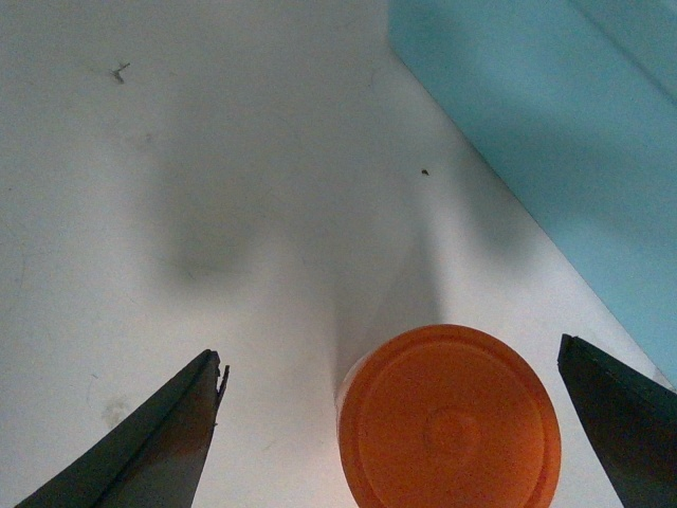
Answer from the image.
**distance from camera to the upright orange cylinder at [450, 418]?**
8.5cm

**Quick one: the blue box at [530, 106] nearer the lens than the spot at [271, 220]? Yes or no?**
yes

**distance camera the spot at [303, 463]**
14.8cm

